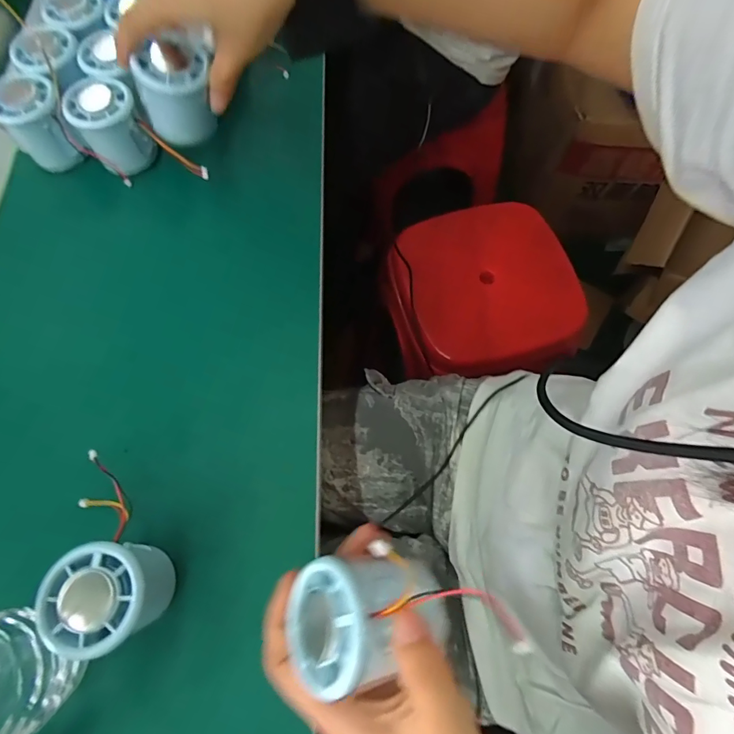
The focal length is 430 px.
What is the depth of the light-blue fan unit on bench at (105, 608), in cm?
25.7
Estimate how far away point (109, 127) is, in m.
0.361
